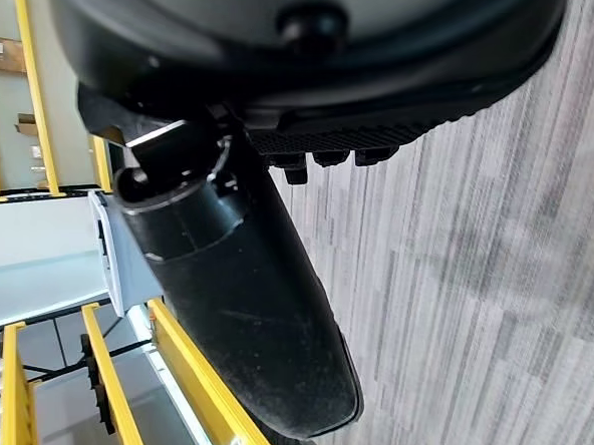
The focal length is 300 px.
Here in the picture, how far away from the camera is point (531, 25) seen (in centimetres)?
5.4

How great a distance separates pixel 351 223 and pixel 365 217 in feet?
0.170

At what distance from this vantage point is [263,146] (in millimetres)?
84

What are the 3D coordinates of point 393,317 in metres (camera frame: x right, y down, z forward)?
(0.244, 0.239, 0.768)

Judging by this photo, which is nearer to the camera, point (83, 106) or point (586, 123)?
point (83, 106)

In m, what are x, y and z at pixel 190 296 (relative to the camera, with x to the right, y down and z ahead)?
(-0.023, 0.016, 0.066)

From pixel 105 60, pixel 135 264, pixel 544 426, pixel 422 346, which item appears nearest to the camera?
pixel 105 60

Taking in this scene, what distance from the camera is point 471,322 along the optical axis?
61.9cm

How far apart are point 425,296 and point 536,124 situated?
38.5 centimetres

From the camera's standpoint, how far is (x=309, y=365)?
3.15 inches

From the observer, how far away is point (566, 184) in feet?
1.561

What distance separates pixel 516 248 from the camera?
21.25 inches

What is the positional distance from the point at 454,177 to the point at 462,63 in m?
0.619

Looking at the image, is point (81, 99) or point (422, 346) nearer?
point (81, 99)

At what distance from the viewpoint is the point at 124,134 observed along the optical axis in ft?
0.202

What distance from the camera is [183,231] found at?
5.9 cm

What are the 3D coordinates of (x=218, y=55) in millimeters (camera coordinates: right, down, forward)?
(-13, -27, 49)

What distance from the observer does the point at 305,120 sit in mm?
66

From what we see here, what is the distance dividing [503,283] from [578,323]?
0.380 ft

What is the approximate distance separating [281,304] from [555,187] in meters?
0.590

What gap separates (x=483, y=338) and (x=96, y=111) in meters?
0.723

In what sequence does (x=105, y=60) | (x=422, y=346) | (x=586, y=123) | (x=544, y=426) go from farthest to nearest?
(x=422, y=346)
(x=544, y=426)
(x=586, y=123)
(x=105, y=60)

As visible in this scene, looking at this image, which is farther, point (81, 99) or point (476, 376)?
point (476, 376)
